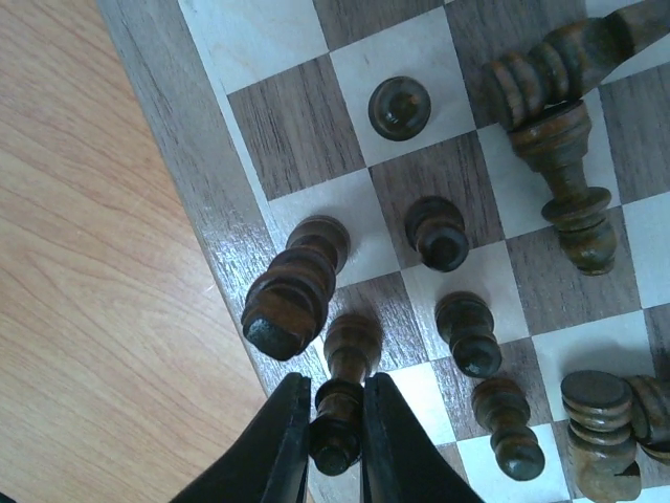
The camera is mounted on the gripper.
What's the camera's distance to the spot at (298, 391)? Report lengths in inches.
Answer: 3.0 inches.
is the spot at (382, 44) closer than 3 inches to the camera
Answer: Nope.
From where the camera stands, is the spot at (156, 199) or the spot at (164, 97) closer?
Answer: The spot at (164, 97).
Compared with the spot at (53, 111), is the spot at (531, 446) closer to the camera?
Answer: Yep.
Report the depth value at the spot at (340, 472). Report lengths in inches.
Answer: 3.2 inches.
